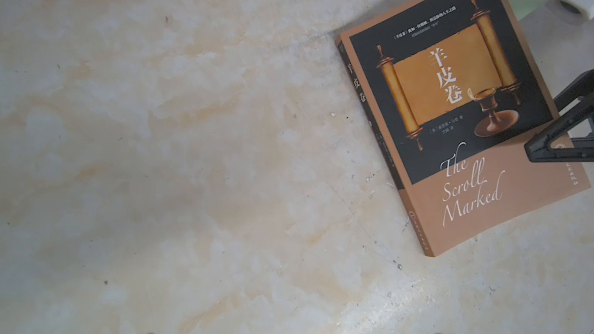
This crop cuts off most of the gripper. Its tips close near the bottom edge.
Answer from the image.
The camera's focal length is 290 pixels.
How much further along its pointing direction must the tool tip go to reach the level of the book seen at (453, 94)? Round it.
around 0.19 metres
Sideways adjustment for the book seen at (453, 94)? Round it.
0.15 metres right
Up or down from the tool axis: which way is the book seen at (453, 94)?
up
